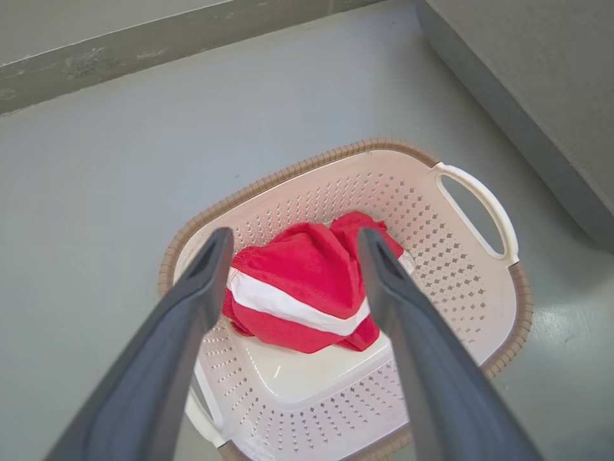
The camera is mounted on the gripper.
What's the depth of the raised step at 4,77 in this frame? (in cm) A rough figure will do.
39 centimeters

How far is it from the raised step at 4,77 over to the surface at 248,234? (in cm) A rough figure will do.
44 centimeters

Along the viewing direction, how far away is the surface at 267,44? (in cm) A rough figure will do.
54 centimeters

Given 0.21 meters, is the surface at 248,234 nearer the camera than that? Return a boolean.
false

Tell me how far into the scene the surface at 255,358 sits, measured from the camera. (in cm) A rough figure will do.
36 centimeters

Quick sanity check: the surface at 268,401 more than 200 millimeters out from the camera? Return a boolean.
true

